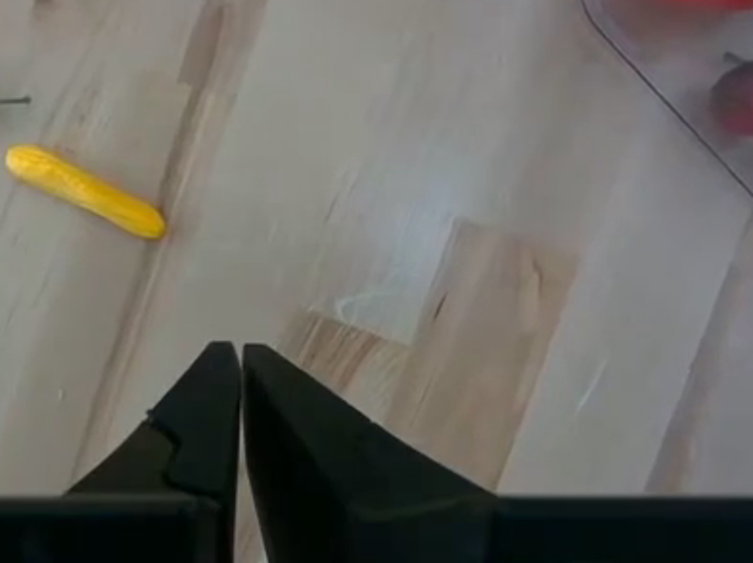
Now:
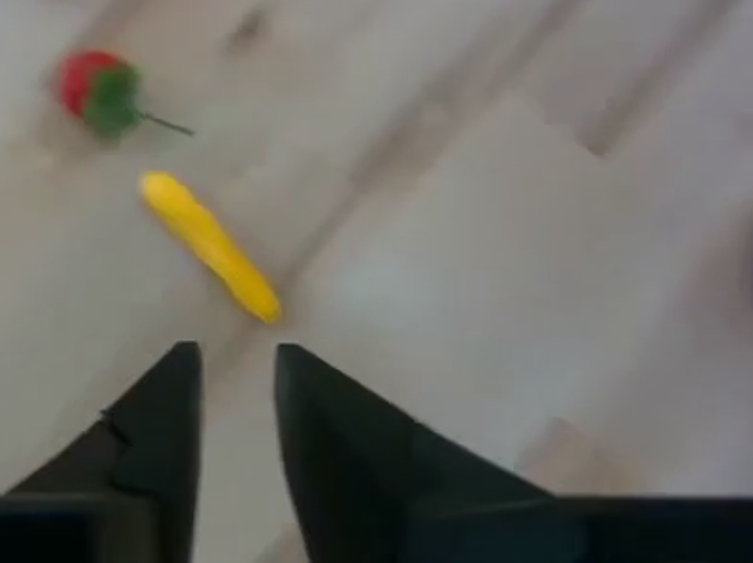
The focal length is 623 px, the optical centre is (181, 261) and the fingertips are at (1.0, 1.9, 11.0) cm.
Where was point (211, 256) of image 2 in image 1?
[90, 201]
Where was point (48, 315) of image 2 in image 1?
out of view
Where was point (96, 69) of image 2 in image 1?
out of view
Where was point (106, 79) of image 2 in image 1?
out of view
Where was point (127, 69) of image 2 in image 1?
out of view
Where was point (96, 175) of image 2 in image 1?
out of view
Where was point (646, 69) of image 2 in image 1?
out of view
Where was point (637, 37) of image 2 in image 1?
out of view
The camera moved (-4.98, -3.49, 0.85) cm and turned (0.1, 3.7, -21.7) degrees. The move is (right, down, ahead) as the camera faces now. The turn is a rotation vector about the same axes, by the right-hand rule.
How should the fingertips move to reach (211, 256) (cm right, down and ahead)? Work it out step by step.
Match in image 1: (90, 201)
Lens distortion: small
Without the rotation = (90, 201) rotated by (-0.1, -3.7, 21.7) degrees = (78, 164)
Parallax in x = 78 - 211 = -133 px
Pixels from centre = 78 - 181 = -103 px
Depth = (focal length * move right - pixels from centre * move ahead) / parallax = (623 * (-4.98) - (-103) * 0.85) / (-133) = (-3102.54 - (-87.55)) / (-133) = -3014.99 / (-133) = 22.7 cm
Right of the camera = (x - centre x) * depth / focal length = (211 - 181) * 22.7 / 623 = 1.1 cm
Down from the camera = (y - centre y) * depth / focal length = (256 - 261) * 22.7 / 623 = -0.2 cm
From the fingertips = (right, down, depth) - fingertips = (1.1, -0.2, 22.7) - (1.0, 1.9, 11.0) = (0.1, -2.1, 11.7) cm
Would the fingertips close on that exact spot? no
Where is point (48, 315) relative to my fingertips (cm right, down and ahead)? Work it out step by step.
Match in image 1: out of view, so can't triangulate
Depth: about 23.1 cm
Right of the camera = (x - centre x) * depth / focal length = (48 - 181) * 23.1 / 623 = -4.9 cm
Down from the camera = (y - centre y) * depth / focal length = (315 - 261) * 23.1 / 623 = 2.0 cm
From the fingertips = (right, down, depth) - fingertips = (-4.9, 2.0, 23.1) - (1.0, 1.9, 11.0) = (-5.9, 0.1, 12.1) cm
Would the fingertips close on that exact spot? no
